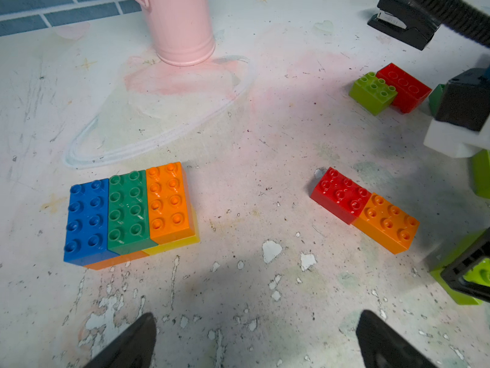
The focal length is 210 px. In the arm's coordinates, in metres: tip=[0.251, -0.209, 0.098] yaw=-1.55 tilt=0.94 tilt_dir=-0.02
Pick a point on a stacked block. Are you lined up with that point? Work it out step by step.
Stacked block: pixel (128, 211)
Going straight down, the gripper lands at: (251, 311)
Offset right in the picture ≈ -0.105 m
Offset up in the picture ≈ 0.071 m
Picture right, in the arm's axes = (cos(yaw), sin(yaw)) = (cos(-1.55), sin(-1.55)) = (0.021, -1.000)
Picture up, in the arm's axes = (-sin(yaw), cos(yaw)) = (1.000, 0.021)
Move = offset right × picture right + offset up × picture up = -0.105 × (0.021, -1.000) + 0.071 × (1.000, 0.021) = (0.069, 0.106) m
New position = tip + move = (0.251, -0.209) + (0.069, 0.106) = (0.320, -0.103) m
Length of the move = √(0.069² + 0.106²) = 0.126 m
Lined up (within 0.02 m)? 0.126 ≥ 0.02, so no
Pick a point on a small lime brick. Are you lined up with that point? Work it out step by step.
Small lime brick: pixel (374, 92)
Going straight down, the gripper lands at: (251, 311)
Offset right in the picture ≈ 0.153 m
Offset up in the picture ≈ 0.228 m
Picture right, in the arm's axes = (cos(yaw), sin(yaw)) = (cos(-1.55), sin(-1.55)) = (0.021, -1.000)
Picture up, in the arm's axes = (-sin(yaw), cos(yaw)) = (1.000, 0.021)
Move = offset right × picture right + offset up × picture up = 0.153 × (0.021, -1.000) + 0.228 × (1.000, 0.021) = (0.231, -0.148) m
New position = tip + move = (0.251, -0.209) + (0.231, -0.148) = (0.482, -0.357) m
Length of the move = √(0.231² + (-0.148)²) = 0.274 m
Lined up (within 0.02 m)? 0.274 ≥ 0.02, so no
